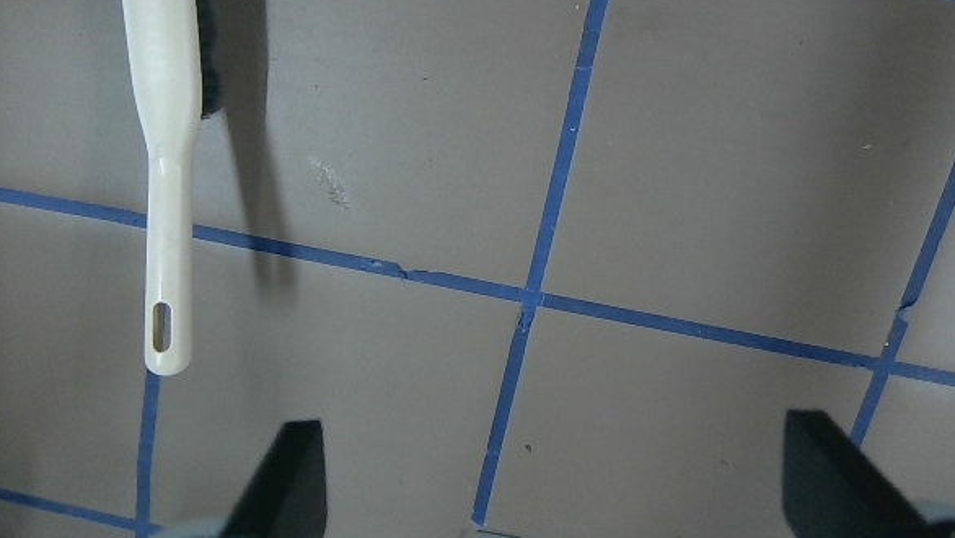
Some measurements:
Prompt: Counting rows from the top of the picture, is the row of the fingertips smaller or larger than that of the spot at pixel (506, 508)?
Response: smaller

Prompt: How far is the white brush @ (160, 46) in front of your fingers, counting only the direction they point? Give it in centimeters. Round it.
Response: 26 cm

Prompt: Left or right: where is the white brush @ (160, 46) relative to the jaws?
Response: left

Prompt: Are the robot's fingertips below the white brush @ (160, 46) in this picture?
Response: yes

